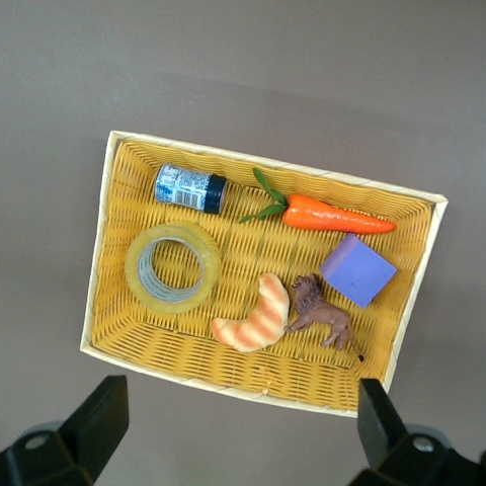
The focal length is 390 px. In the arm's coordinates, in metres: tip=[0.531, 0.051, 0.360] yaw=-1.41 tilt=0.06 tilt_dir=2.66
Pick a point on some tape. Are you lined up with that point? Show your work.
Tape: pixel (171, 268)
Spot straight below the gripper: (271, 245)
Offset right in the picture ≈ -0.136 m
Offset up in the picture ≈ -0.031 m
Picture right, in the arm's axes = (cos(yaw), sin(yaw)) = (cos(-1.41), sin(-1.41)) = (0.160, -0.987)
Picture up, in the arm's axes = (-sin(yaw), cos(yaw)) = (0.987, 0.160)
Move = offset right × picture right + offset up × picture up = -0.136 × (0.160, -0.987) + (-0.031) × (0.987, 0.160) = (-0.052, 0.129) m
Target = tip + move = (0.531, 0.051) + (-0.052, 0.129) = (0.479, 0.180) m
Distance to move = √((-0.052)² + 0.129²) = 0.139 m
Lined up (within 0.02 m)? 0.139 ≥ 0.02, so no
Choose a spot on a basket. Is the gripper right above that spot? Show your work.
Basket: pixel (105, 268)
Spot straight below the gripper: (271, 245)
Offset right in the picture ≈ -0.205 m
Offset up in the picture ≈ -0.019 m
Picture right, in the arm's axes = (cos(yaw), sin(yaw)) = (cos(-1.41), sin(-1.41)) = (0.160, -0.987)
Picture up, in the arm's axes = (-sin(yaw), cos(yaw)) = (0.987, 0.160)
Move = offset right × picture right + offset up × picture up = -0.205 × (0.160, -0.987) + (-0.019) × (0.987, 0.160) = (-0.052, 0.199) m
Target = tip + move = (0.531, 0.051) + (-0.052, 0.199) = (0.479, 0.250) m
Distance to move = √((-0.052)² + 0.199²) = 0.206 m
Lined up (within 0.02 m)? 0.206 ≥ 0.02, so no
